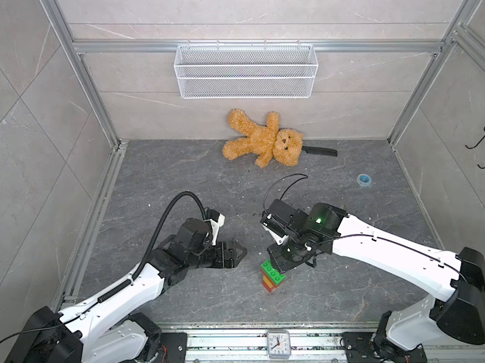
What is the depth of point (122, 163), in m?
1.165
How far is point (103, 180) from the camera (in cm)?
116.8
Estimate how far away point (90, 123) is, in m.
1.081
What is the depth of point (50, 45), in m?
0.867
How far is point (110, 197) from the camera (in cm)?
106.5
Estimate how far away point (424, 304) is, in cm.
53.8
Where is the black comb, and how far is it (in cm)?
(332, 152), 119.9 cm
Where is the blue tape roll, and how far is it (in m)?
(363, 179), 1.101 m
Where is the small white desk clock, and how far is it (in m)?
(279, 345), 0.745 m
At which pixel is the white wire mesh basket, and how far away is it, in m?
(296, 72), 0.907 m
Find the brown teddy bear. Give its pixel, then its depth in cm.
(269, 143), 113.6 cm
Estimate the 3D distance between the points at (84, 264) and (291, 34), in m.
0.975
